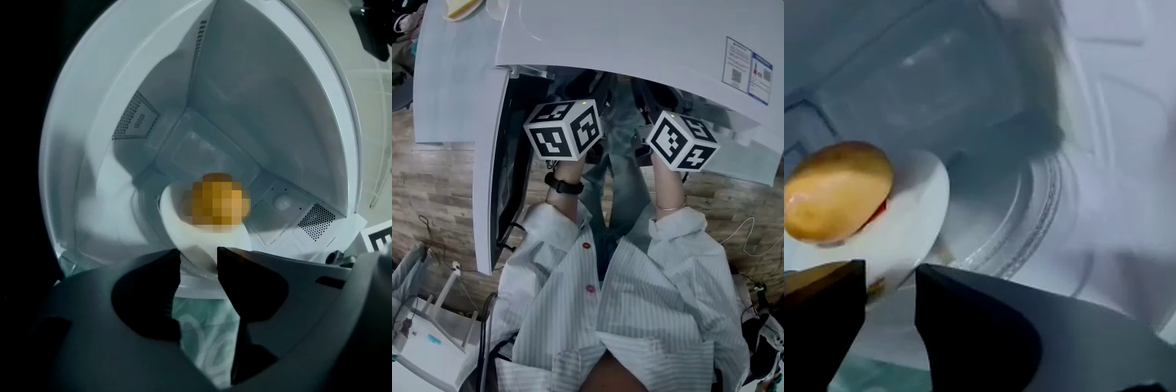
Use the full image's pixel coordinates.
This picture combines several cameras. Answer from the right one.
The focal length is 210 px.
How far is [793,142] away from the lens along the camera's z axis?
0.221 m

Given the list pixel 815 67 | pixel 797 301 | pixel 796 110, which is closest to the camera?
pixel 797 301

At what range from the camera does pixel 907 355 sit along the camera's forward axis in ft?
0.405

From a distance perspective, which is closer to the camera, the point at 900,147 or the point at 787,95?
the point at 787,95

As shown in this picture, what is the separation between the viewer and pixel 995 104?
0.905ft

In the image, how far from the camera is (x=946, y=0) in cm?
18.9

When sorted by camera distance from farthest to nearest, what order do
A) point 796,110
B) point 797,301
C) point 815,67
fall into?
point 796,110 > point 815,67 > point 797,301

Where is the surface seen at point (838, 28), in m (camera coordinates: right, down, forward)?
(-0.125, -0.164, 0.136)

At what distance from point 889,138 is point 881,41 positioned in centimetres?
14.4

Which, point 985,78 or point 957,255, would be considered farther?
point 985,78

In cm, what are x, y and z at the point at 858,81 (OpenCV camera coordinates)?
(-16.4, -16.4, 24.0)

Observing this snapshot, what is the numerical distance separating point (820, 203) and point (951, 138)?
0.213m

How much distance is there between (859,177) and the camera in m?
0.122

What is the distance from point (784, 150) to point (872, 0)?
23.3cm

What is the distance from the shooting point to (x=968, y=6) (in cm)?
19.8

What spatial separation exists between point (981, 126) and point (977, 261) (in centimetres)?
20.5

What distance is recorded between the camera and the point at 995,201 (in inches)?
6.62

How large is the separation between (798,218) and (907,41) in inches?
9.58

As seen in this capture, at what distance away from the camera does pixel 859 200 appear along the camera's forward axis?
0.125m

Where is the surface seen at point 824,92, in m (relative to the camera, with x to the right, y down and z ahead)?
(-0.229, -0.157, 0.240)

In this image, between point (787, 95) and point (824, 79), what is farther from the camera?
point (824, 79)

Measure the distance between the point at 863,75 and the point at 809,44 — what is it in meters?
0.113

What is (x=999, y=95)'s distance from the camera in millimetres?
270
